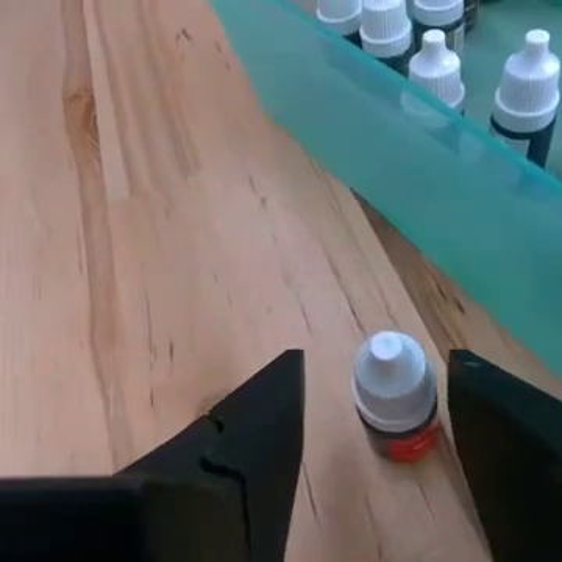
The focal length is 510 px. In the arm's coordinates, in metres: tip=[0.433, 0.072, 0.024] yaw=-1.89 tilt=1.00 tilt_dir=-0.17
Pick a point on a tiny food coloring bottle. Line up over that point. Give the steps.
Tiny food coloring bottle: at (391, 397)
Going straight down, the gripper lands at: (383, 370)
Gap right in the picture: about 0.002 m
Gap up in the picture: about -0.010 m
Picture right, in the arm's axes = (cos(yaw), sin(yaw)) = (cos(-1.89), sin(-1.89)) = (-0.314, -0.949)
Picture up, in the arm's axes = (-sin(yaw), cos(yaw)) = (0.949, -0.314)
Move = gap right * picture right + gap up * picture up = 0.002 * (-0.314, -0.949) + (-0.010) * (0.949, -0.314) = (-0.010, 0.001) m
Target = tip + move = (0.433, 0.072) + (-0.010, 0.001) = (0.423, 0.073) m
Distance to move = sqrt((-0.010)^2 + 0.001^2) = 0.010 m
Lined up before moving (within 0.02 m)? 0.010 < 0.02, so yes
